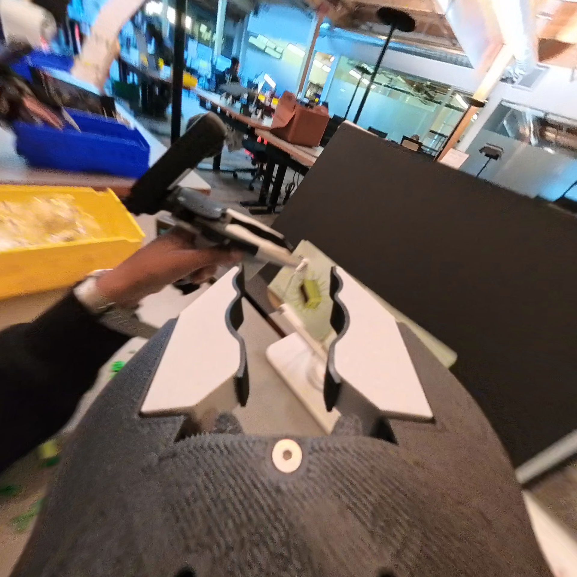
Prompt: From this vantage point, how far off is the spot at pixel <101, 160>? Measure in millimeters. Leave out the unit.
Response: 678

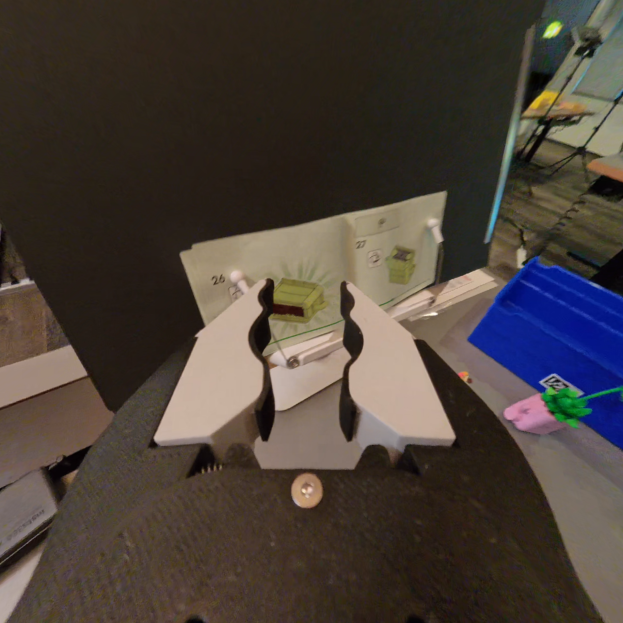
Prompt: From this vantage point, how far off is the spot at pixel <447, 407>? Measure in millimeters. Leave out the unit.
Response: 70

